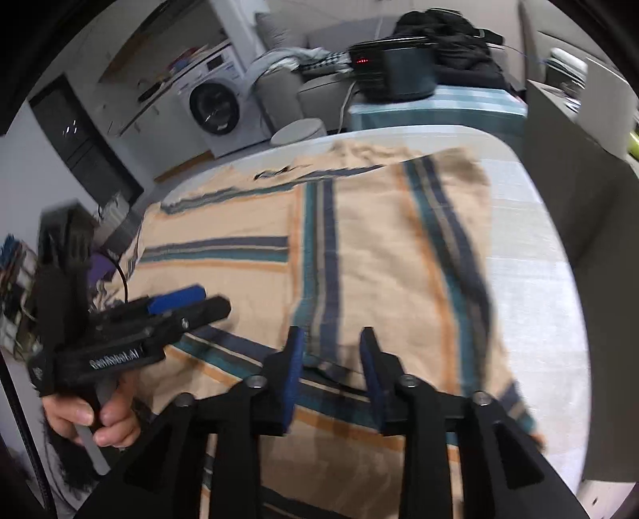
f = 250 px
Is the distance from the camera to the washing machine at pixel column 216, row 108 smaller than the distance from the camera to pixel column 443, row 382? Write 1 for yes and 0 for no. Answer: 0
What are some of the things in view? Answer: Striped cloth, table, washing machine, black appliance, sofa, gripper, hand
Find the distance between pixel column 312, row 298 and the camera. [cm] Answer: 19.8
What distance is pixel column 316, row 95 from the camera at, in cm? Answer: 123.5
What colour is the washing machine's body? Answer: The washing machine's body is white.
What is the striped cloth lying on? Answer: It is lying on a table with a pale top.
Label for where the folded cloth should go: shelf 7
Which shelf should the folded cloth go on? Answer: The folded cloth should go on shelf 7.
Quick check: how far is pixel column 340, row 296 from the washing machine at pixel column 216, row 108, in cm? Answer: 221.5
